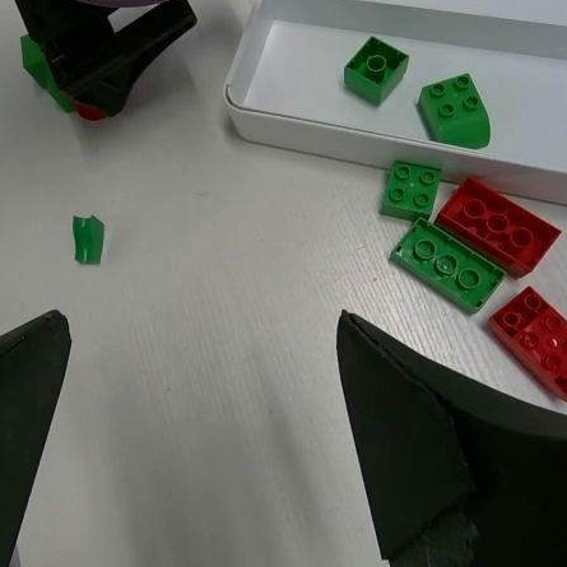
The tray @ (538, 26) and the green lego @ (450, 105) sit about 3.0 in from each other.
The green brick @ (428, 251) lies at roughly 12.9 in from the camera.
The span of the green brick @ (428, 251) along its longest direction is 2.5 in.
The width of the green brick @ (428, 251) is 1.4 in.
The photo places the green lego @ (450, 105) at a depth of 12.8 in.
